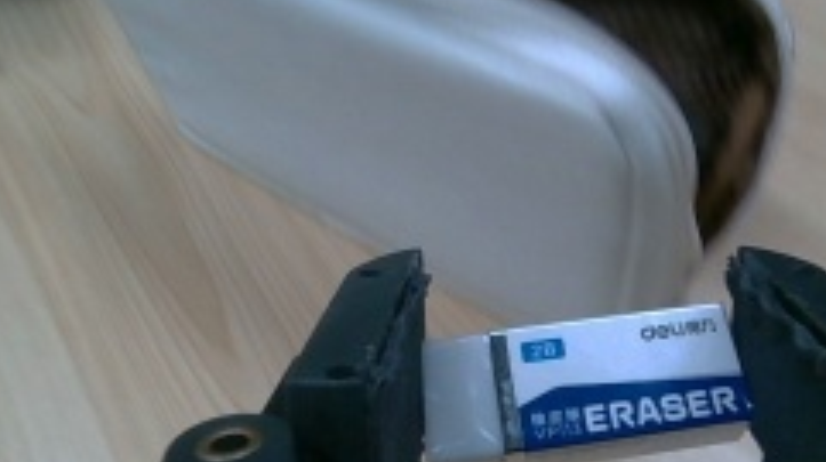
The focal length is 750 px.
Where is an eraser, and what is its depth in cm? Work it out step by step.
Location: (615, 385)
Endpoints: (575, 323), (591, 456)
Apparent span = sqrt((591 - 575)^2 + (456 - 323)^2) = 134 px
Physical span ≈ 1.5 cm
Distance = focal length * physical span / apparent span = 750 * 1.5 / 134 = 8.4 cm
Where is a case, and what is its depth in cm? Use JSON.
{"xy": [454, 46], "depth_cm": 15.9}
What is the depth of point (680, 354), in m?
0.086
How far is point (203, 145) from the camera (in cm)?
28.0
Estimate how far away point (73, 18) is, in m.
0.350
